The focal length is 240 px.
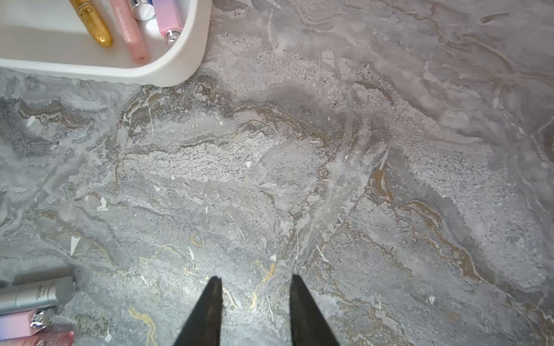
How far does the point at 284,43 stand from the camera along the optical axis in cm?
22.6

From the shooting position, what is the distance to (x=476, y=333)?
0.770 feet

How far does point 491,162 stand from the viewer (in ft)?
0.75

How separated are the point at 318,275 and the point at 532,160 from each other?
212 millimetres

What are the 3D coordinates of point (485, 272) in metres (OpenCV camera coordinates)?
(0.183, 0.081, 0.233)

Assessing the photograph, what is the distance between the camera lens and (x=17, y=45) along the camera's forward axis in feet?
0.73

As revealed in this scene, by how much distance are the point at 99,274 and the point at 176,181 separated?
0.12m

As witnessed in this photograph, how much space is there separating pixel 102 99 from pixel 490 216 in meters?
0.39

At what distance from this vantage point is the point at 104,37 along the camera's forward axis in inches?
8.30

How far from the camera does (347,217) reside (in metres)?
0.23

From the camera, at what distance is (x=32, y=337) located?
0.23m

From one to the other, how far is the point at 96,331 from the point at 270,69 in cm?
30.4

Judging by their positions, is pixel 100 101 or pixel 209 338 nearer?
pixel 209 338

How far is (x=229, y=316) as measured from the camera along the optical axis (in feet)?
0.77

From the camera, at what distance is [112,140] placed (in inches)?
9.07

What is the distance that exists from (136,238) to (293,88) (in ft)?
0.69

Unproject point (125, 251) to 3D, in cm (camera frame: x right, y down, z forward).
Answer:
(-15.5, 7.4, 23.4)

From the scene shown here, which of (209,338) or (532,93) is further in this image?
(532,93)

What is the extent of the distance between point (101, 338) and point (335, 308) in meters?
0.24

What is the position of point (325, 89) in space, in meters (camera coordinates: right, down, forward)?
(0.045, -0.076, 0.227)

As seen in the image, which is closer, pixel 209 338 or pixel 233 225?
pixel 209 338
